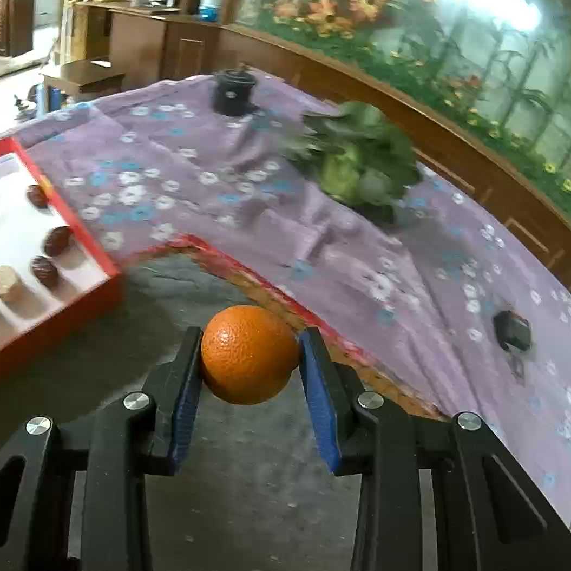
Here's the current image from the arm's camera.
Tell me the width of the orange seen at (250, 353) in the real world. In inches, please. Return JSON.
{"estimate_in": 1.2}
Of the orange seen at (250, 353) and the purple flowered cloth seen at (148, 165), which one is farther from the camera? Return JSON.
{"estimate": "purple flowered cloth"}
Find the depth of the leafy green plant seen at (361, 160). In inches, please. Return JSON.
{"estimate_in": 13.4}
